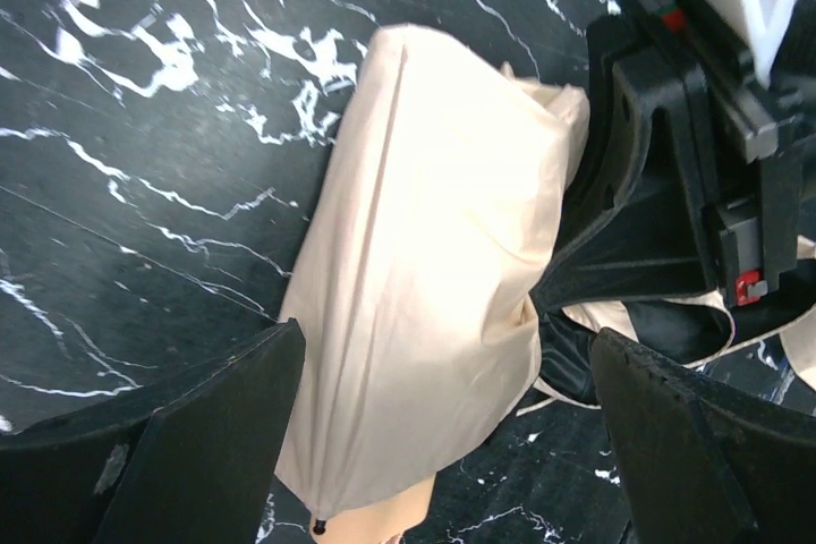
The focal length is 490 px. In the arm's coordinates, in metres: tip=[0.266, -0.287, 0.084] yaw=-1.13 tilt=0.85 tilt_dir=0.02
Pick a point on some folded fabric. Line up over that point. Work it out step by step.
Folded fabric: pixel (423, 261)
Where the gripper would land: (443, 334)
Gap right in the picture ≈ -0.008 m
Gap up in the picture ≈ 0.023 m
Picture right, in the arm's axes = (cos(yaw), sin(yaw)) = (cos(-1.13), sin(-1.13)) = (0.427, -0.904)
Picture up, in the arm's axes = (-sin(yaw), cos(yaw)) = (0.904, 0.427)
Move = gap right * picture right + gap up * picture up = -0.008 * (0.427, -0.904) + 0.023 * (0.904, 0.427) = (0.017, 0.017) m
Target = tip + move = (0.266, -0.287) + (0.017, 0.017) = (0.283, -0.270) m
Length of the move = sqrt(0.017^2 + 0.017^2) = 0.024 m
Lined up before moving (within 0.02 m)? 0.024 >= 0.02, so no
